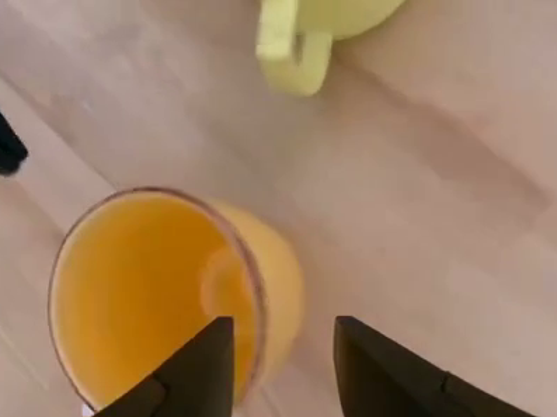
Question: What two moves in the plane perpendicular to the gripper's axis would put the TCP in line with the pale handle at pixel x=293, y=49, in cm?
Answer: Move 0.7cm right and 6.8cm up.

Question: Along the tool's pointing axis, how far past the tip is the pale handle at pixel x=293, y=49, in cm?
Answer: 8.7cm forward.

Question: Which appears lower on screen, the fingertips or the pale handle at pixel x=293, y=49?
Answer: In the image, the fingertips appear lower than the pale handle at pixel x=293, y=49.

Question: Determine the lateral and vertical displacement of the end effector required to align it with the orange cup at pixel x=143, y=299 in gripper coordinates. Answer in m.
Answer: Go 0.059m left and 0.038m down.

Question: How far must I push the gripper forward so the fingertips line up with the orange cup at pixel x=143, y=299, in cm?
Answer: 9.6cm along the approach axis.

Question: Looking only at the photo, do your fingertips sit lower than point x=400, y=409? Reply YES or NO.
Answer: NO.

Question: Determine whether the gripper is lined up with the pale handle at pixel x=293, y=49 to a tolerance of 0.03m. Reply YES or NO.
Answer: NO.

